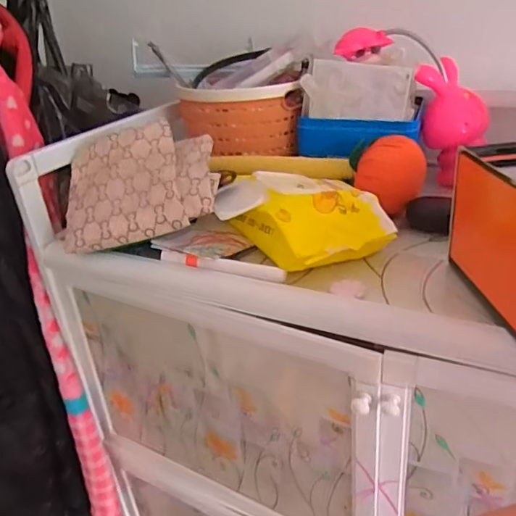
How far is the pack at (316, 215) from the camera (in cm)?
47.9
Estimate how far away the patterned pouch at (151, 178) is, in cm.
49.7
